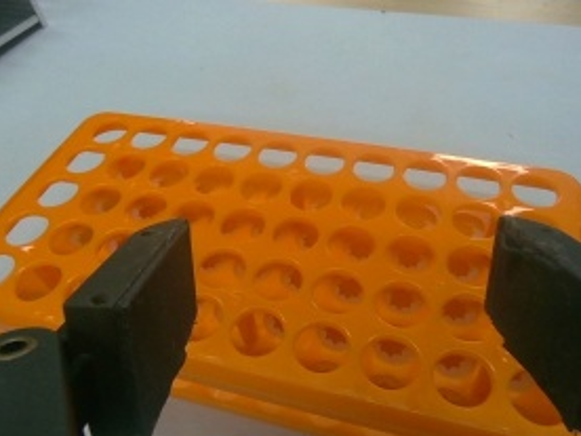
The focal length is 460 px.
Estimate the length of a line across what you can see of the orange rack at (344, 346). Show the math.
Actual size: about 12.4 cm
Edge pixels: (265, 418), (326, 140)
Apparent size = sqrt((326 - 265)^2 + (418 - 140)^2) = 285 px
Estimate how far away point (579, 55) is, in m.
0.336
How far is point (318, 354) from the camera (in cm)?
15.2
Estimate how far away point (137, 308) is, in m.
0.072
